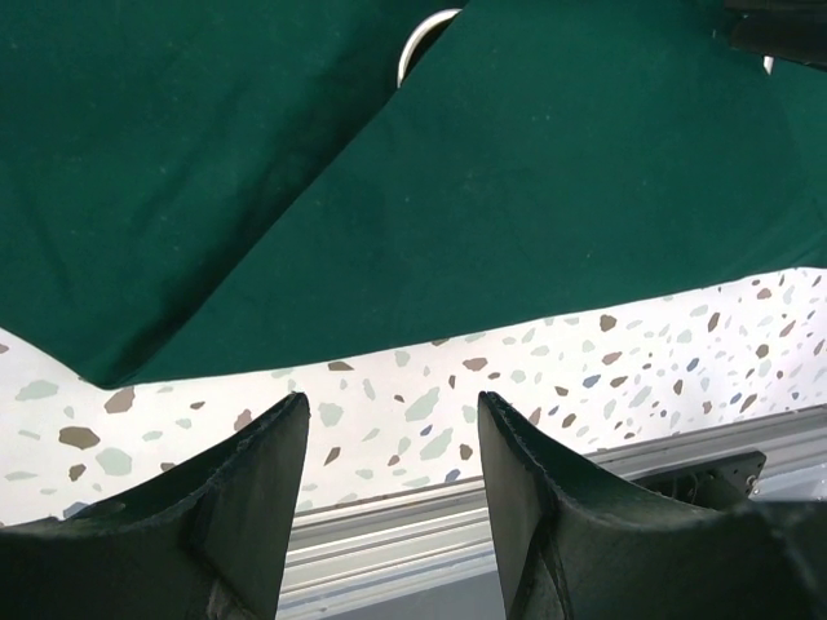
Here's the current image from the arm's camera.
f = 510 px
What distance along the pointing axis separates the jaws from the green cloth at 575,155? Reply in plain English. Answer: Around 0.190 metres forward.
Right or left: which way to slide the gripper toward the green cloth at 575,155? Reply in plain English. Answer: I'm going with right.
